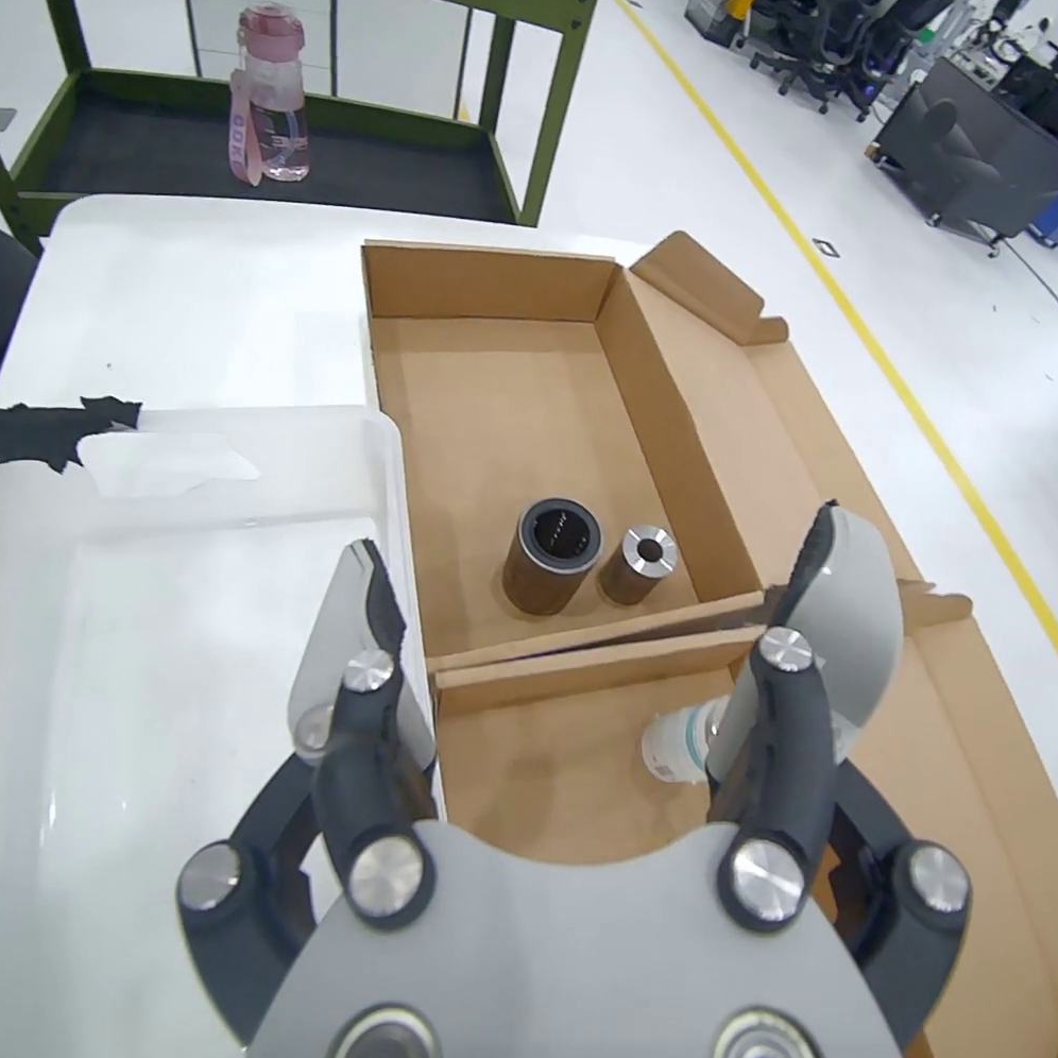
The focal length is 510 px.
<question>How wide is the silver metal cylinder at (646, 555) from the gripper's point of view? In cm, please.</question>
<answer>Around 3.5 cm across.</answer>
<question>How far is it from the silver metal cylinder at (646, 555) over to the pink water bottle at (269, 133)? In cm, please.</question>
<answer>That's roughly 85.6 cm.</answer>
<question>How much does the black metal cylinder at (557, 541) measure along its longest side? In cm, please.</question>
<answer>I make the black metal cylinder at (557, 541) about 7.9 cm.</answer>
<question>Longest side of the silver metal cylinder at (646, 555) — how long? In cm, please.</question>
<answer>It's 6.2 cm long.</answer>
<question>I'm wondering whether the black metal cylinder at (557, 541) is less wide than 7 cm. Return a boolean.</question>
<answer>true</answer>
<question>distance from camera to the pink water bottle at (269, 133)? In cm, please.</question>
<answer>Approximately 69.3 cm.</answer>
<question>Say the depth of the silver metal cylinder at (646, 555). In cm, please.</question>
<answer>The silver metal cylinder at (646, 555) sits about 34.3 cm away.</answer>
